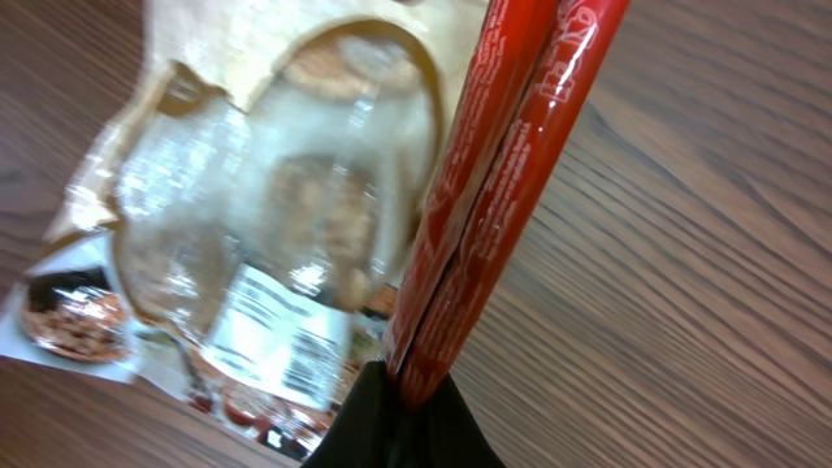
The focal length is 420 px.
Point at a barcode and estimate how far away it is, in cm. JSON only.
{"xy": [310, 375], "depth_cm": 15.6}
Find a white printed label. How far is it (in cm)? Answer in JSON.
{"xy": [278, 337], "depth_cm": 15.6}
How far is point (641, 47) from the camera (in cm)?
15.1
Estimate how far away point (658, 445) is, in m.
0.159
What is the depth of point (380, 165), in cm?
15.2
